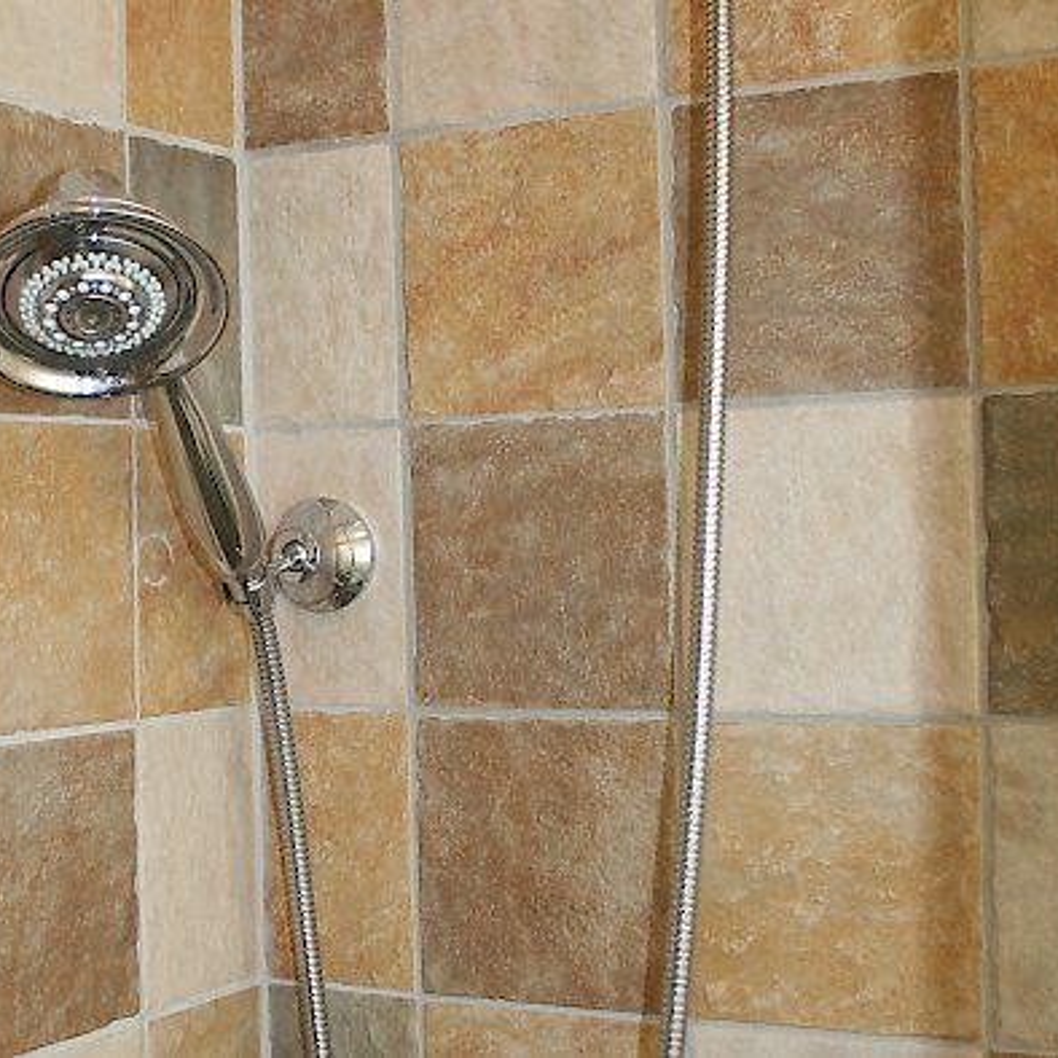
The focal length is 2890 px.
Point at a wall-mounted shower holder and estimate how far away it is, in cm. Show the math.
Location: (323, 554)
Opposite edges: (320, 610), (326, 498)
Apparent span = sqrt((326 - 320)**2 + (610 - 498)**2) = 112 px
Actual span ~ 5.9 cm
Depth = focal length * actual span / apparent span = 2890 * 5.9 / 112 = 152.2 cm
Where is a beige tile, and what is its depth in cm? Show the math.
Location: (849, 559)
Opposite edges: (849, 404), (849, 712)
Apparent span = 712 - 404 = 308 px
Actual span ~ 14.7 cm
Depth = focal length * actual span / apparent span = 2890 * 14.7 / 308 = 137.9 cm
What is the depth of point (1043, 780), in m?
1.33
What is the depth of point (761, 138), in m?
1.40
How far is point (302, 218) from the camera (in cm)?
153.4
